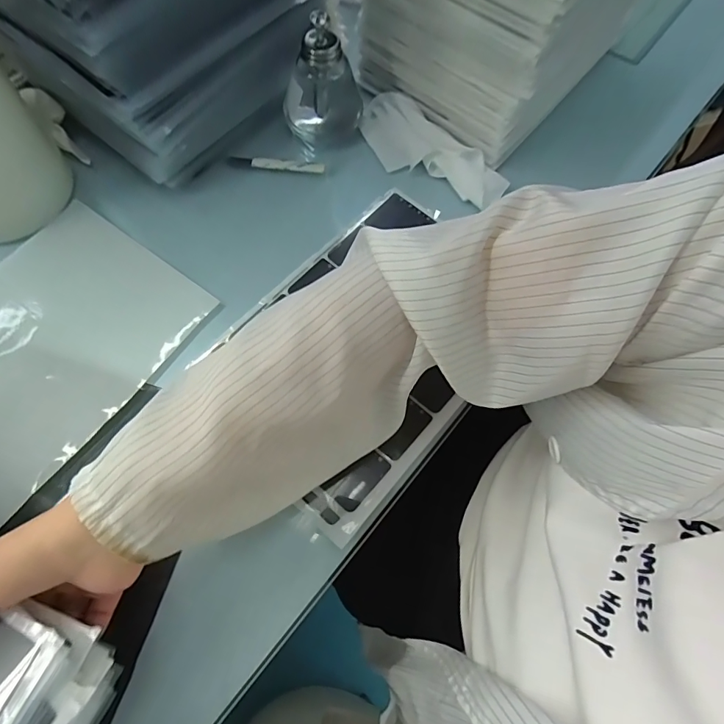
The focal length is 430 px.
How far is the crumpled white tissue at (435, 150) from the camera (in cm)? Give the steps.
Edge pixels: (364, 106), (491, 204)
True size ≈ 17.2 cm
Size in pixels = sqrt((491 - 364)^2 + (204 - 106)^2) = 160 px
Distance from the camera = focal length * true size / size in pixels = 430 * 17.2 / 160 = 46.2 cm
